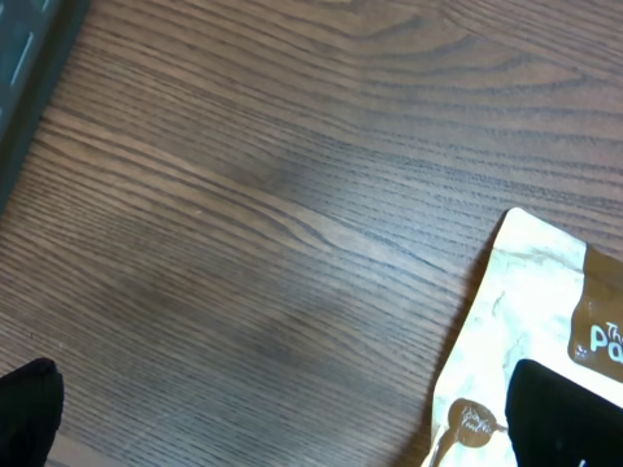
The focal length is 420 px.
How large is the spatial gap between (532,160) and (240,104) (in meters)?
0.16

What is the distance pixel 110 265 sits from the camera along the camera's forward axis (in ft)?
0.72

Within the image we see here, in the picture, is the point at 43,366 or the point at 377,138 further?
the point at 377,138

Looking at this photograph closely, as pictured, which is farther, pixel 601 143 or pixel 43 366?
pixel 601 143

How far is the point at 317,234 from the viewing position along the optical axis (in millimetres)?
227

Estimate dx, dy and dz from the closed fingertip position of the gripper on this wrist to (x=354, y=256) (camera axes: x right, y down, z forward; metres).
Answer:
(0.030, -0.022, 0.132)

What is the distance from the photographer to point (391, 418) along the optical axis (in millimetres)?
222

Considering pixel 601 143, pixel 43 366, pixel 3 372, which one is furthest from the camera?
pixel 601 143

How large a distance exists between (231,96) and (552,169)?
17.8 centimetres

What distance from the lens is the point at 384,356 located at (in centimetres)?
22.4

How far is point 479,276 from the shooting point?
229mm

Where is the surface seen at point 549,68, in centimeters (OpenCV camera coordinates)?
(12.9, -9.0, 23.9)

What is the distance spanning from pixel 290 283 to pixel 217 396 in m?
0.07

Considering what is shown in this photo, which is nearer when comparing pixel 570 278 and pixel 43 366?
pixel 43 366

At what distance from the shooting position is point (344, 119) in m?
0.23

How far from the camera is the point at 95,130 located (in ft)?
0.74

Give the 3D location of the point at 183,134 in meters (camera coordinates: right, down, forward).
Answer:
(-0.070, -0.054, 0.227)

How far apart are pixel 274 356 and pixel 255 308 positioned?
27mm

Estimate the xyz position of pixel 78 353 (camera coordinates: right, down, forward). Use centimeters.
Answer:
(-12.6, 6.5, 21.7)

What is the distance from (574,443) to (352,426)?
0.16m

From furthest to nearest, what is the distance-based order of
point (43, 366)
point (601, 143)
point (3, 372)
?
point (601, 143), point (3, 372), point (43, 366)

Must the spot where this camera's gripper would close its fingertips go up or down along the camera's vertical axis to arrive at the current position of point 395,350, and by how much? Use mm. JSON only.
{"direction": "down", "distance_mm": 27}

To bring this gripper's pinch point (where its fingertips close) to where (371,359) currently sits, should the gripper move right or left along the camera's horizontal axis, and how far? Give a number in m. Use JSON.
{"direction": "right", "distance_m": 0.039}

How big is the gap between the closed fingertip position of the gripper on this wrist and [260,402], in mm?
138

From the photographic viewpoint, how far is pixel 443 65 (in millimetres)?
236

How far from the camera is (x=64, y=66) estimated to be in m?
0.23

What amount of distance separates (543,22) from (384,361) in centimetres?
20.4
